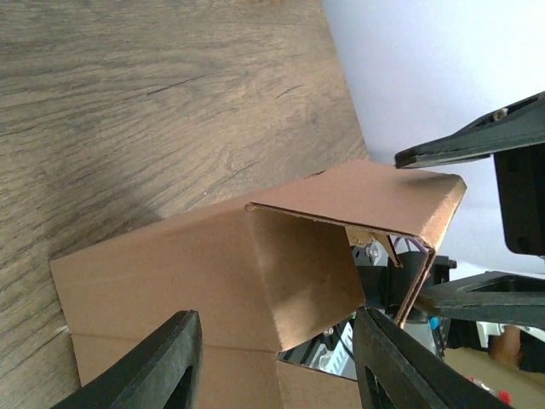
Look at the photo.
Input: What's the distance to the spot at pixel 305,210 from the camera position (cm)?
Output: about 11.5 cm
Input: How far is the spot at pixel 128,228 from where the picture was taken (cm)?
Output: about 26.1 cm
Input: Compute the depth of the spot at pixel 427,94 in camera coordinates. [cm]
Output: about 60.4 cm
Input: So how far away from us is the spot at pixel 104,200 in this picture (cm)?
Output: about 24.8 cm
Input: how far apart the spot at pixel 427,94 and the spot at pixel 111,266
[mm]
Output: about 610 mm
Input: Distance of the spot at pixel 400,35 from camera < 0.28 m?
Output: no
